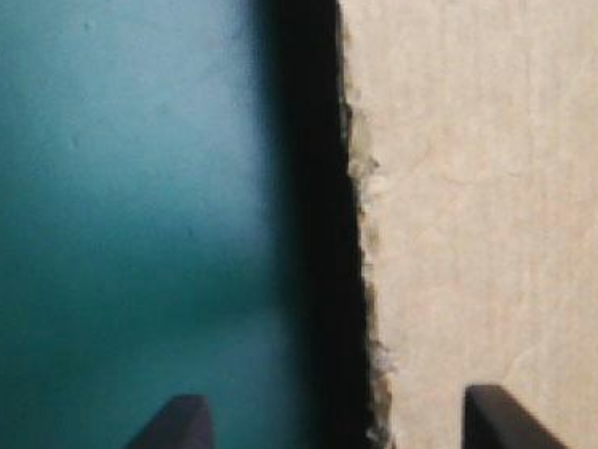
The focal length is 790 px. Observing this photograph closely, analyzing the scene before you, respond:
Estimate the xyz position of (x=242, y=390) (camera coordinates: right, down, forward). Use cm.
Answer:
(-1.2, 3.7, 17.4)

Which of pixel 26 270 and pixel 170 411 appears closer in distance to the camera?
pixel 170 411

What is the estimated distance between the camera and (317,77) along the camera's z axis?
16.6 centimetres

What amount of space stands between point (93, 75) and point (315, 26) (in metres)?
0.05

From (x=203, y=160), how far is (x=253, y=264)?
0.082ft

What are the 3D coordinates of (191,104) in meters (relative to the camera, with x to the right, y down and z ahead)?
(-0.021, -0.024, 0.157)

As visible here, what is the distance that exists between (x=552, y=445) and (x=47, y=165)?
103 millimetres

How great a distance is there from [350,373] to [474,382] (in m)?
0.03

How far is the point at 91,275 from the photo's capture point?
0.16m

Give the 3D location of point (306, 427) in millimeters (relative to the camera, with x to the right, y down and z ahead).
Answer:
(2, 46, 180)

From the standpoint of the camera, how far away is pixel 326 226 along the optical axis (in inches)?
6.79

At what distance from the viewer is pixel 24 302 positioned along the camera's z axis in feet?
0.50

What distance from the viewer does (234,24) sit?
0.519ft

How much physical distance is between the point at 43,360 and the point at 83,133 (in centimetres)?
4.5

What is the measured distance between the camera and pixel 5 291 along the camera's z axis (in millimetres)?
152

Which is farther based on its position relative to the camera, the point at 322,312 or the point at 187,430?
the point at 322,312

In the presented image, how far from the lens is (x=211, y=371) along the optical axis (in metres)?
0.17

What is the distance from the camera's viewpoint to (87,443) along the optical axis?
0.16 metres

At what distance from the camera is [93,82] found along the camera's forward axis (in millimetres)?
151

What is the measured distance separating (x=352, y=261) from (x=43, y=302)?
6.5 cm
